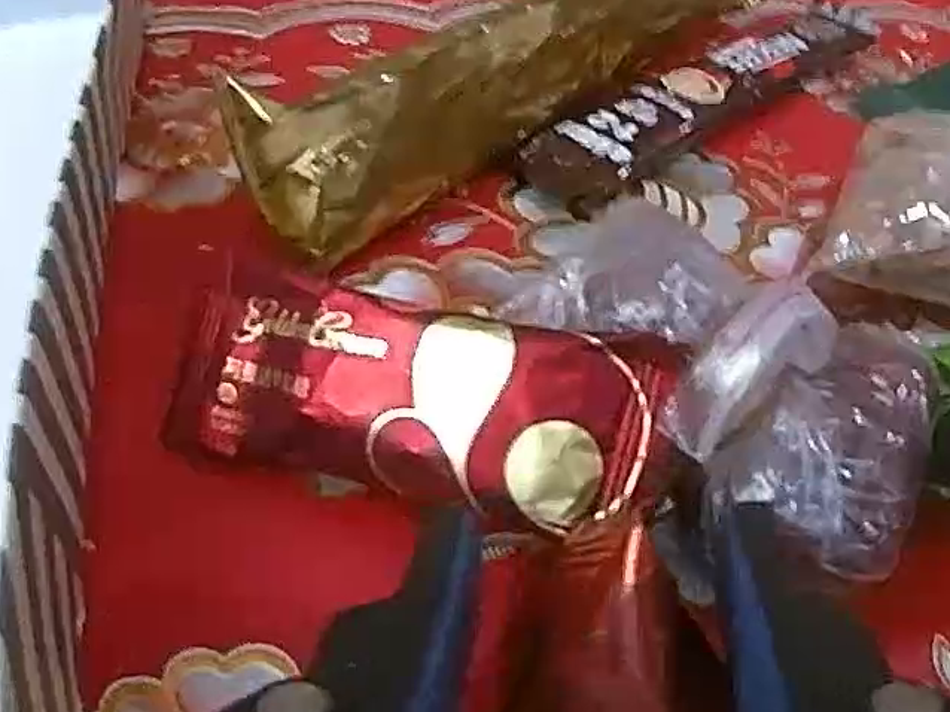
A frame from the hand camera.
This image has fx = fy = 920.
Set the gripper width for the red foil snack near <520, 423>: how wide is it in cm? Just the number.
2.9
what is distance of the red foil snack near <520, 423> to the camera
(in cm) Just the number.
13.1
